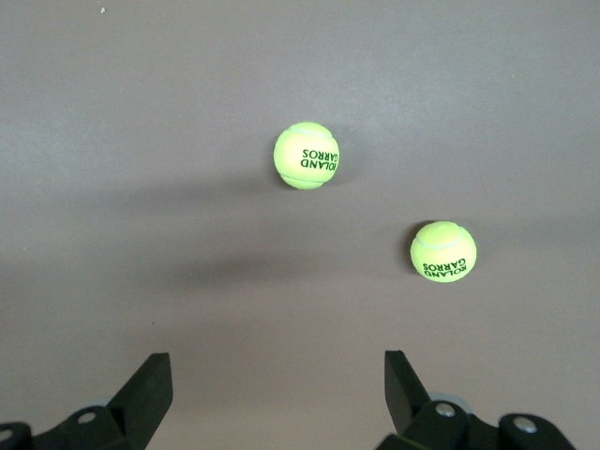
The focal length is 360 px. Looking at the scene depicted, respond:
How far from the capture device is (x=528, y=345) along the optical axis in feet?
1.519

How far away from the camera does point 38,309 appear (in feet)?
1.499

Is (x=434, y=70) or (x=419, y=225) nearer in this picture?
(x=434, y=70)

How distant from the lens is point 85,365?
0.475m

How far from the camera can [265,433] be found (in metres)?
0.498

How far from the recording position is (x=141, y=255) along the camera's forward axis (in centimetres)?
43.9

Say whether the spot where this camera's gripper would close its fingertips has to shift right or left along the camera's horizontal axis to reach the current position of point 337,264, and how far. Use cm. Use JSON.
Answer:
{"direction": "right", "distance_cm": 5.3}

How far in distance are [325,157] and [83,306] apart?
1.175 ft

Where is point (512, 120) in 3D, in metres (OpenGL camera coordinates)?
(0.232, 0.117, -0.397)

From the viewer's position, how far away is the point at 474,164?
0.410m

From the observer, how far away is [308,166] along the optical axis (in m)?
0.350

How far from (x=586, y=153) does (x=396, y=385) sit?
1.378ft

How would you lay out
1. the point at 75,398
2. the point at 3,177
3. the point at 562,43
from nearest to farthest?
1. the point at 562,43
2. the point at 3,177
3. the point at 75,398

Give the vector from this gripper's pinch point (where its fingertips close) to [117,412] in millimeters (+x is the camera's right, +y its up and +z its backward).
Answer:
(-47, 2, 51)

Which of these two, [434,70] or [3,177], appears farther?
[3,177]

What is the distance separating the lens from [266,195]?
1.380 feet

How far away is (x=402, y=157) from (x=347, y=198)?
0.077 m

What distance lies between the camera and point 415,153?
0.408 m

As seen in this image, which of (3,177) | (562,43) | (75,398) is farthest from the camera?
(75,398)

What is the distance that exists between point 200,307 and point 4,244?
0.815 feet

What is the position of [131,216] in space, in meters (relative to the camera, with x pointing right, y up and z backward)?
(-0.202, 0.012, -0.428)

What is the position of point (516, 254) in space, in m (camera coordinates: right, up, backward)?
(0.258, -0.034, -0.434)

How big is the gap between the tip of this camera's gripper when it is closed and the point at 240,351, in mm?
328

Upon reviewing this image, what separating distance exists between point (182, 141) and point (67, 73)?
140 mm

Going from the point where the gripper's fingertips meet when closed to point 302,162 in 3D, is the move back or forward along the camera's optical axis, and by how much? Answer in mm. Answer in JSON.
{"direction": "forward", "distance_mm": 185}

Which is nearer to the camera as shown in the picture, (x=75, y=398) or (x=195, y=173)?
(x=195, y=173)

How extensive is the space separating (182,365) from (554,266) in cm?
48.4
